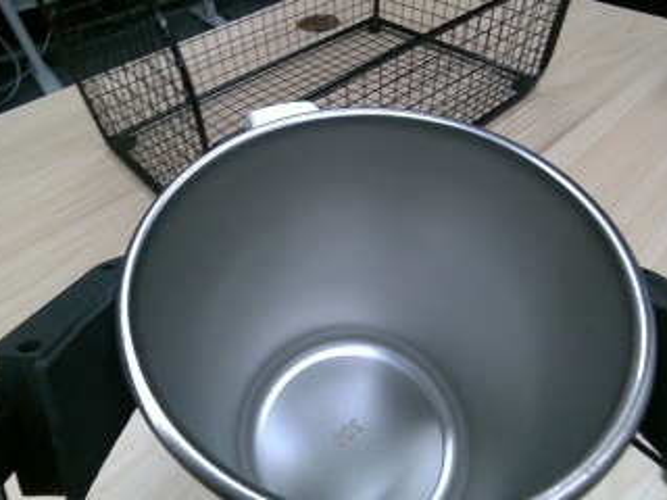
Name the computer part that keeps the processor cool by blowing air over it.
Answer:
A cooling fan
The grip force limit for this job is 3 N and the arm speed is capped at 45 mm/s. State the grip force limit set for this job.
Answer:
The grip force limit is 3 N.
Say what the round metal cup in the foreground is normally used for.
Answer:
It is normally used for holding drinks.
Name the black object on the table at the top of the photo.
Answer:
A wire mesh basket
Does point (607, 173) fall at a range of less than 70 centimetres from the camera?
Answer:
Yes
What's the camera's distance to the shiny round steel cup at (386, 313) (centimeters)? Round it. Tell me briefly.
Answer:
12 centimetres or so.
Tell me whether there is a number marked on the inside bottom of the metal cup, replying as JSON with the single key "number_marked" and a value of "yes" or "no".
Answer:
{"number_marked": "yes"}
